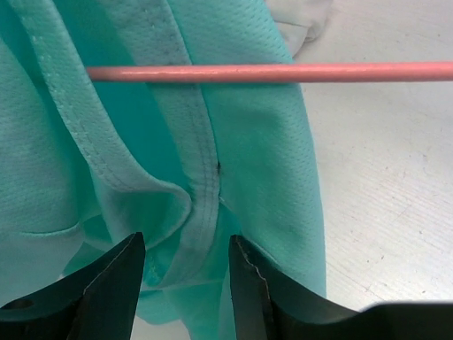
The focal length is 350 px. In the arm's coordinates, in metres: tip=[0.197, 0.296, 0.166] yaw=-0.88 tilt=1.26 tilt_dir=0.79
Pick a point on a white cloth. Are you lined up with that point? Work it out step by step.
White cloth: at (299, 9)
Where the gripper would land if lowered straight down: (185, 243)
Offset right in the picture ≈ 0.066 m
Offset up in the picture ≈ 0.222 m
Picture right, in the arm's axes = (cos(yaw), sin(yaw)) = (cos(-0.88), sin(-0.88)) = (0.637, -0.771)
Picture up, in the arm's axes = (-sin(yaw), cos(yaw)) = (0.771, 0.637)
Move = offset right * picture right + offset up * picture up = 0.066 * (0.637, -0.771) + 0.222 * (0.771, 0.637) = (0.213, 0.091) m
Target = tip + move = (0.197, 0.296) + (0.213, 0.091) = (0.410, 0.387) m
Distance to move = sqrt(0.213^2 + 0.091^2) = 0.232 m
Lined up (within 0.02 m)? 0.232 >= 0.02, so no
